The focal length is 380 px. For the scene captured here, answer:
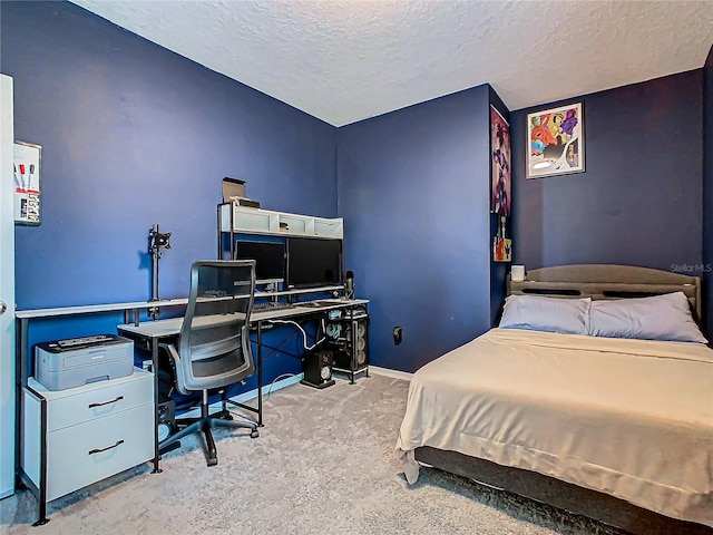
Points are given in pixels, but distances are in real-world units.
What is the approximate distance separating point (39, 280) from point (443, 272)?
9.76 feet

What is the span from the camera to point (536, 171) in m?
3.71

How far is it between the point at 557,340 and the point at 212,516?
2379 millimetres

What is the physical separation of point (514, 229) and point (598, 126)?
1142 mm

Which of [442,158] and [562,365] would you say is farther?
[442,158]

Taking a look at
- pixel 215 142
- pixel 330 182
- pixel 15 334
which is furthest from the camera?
pixel 330 182

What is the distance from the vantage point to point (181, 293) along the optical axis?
9.12 feet

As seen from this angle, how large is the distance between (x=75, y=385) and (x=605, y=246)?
4.00 metres

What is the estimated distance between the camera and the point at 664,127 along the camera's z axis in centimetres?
316

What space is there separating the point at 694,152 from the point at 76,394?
4539mm

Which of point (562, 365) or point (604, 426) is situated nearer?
point (604, 426)

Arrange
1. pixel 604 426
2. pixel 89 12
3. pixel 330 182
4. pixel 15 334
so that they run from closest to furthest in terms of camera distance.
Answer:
pixel 604 426, pixel 15 334, pixel 89 12, pixel 330 182

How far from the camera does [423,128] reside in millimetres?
3701

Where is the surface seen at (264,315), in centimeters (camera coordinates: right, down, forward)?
(-67, 35, 276)

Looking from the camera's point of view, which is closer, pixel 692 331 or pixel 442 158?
pixel 692 331

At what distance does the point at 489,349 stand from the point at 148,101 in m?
2.87

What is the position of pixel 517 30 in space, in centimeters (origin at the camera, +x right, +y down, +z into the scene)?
(107, -157, 250)

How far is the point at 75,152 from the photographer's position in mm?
2262

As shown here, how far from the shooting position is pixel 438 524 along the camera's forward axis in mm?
1652

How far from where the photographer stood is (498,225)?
3506mm

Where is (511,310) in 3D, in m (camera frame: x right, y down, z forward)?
(1.34, 0.37, 3.25)

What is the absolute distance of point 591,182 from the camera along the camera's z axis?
3.45 meters

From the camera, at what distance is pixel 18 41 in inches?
80.7
